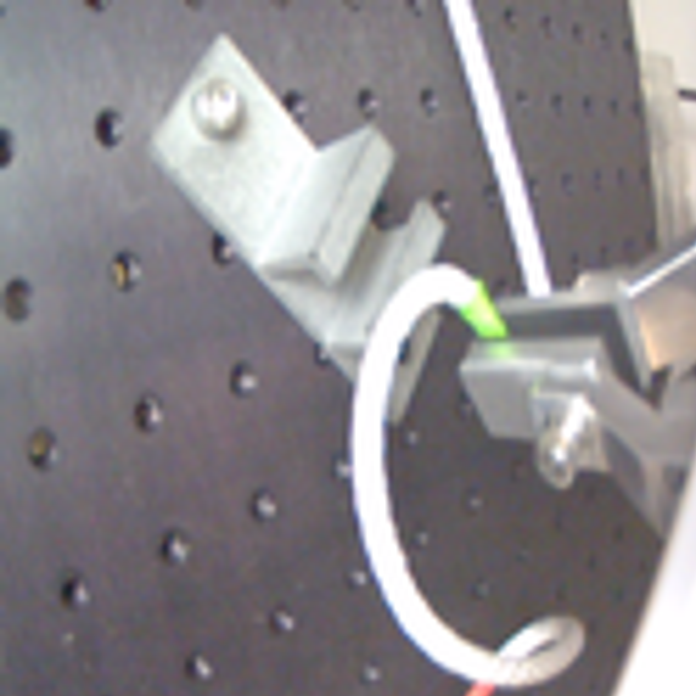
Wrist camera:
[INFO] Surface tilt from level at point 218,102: 16 degrees
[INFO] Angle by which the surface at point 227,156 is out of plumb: 89 degrees
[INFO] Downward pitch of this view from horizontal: 54 degrees
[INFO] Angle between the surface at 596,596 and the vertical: 90 degrees
